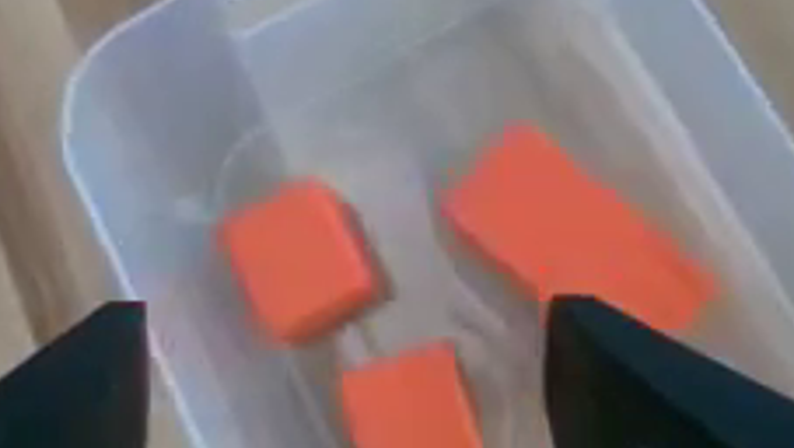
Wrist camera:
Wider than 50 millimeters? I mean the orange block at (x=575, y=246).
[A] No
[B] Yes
A
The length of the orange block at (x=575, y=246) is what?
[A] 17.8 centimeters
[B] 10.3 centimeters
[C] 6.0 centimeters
C
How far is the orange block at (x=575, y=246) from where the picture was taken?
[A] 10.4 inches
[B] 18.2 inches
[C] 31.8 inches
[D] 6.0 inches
A
